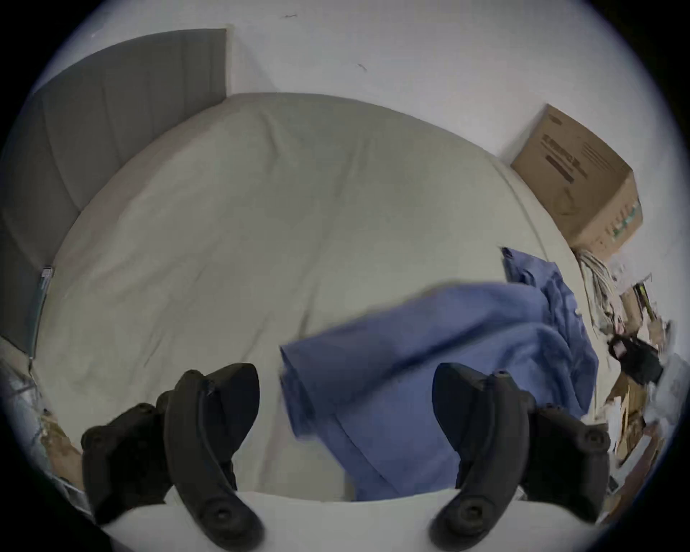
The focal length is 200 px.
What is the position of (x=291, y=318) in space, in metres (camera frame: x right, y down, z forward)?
(-0.043, 0.032, 0.155)

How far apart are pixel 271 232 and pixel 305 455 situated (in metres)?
0.199

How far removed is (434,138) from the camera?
1.765 ft

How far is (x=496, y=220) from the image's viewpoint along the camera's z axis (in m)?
0.327

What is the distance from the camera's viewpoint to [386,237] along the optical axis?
0.734 feet

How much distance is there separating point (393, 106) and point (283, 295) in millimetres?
960

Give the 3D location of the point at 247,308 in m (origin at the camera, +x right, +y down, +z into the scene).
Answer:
(-0.079, 0.026, 0.151)

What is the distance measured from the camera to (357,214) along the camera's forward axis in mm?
234

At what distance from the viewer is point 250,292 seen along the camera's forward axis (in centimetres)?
15.9

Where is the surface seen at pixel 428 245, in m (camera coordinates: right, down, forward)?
(0.100, -0.038, 0.233)

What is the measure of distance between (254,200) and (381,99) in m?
0.853

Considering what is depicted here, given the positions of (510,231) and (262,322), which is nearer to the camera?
(262,322)

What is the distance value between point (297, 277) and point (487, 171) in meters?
0.699

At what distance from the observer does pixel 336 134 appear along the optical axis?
366 mm

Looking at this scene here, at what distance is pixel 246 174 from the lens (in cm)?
24.0

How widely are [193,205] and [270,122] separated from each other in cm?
32.2

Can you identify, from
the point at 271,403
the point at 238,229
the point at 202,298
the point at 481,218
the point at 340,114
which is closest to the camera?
the point at 271,403

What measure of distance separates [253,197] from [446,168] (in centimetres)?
42.2

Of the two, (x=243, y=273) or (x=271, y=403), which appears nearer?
(x=271, y=403)

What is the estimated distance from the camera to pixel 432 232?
0.249 metres

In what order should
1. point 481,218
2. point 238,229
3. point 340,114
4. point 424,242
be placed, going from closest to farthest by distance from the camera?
point 238,229 < point 424,242 < point 481,218 < point 340,114

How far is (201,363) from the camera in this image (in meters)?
0.120

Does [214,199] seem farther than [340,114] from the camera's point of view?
No
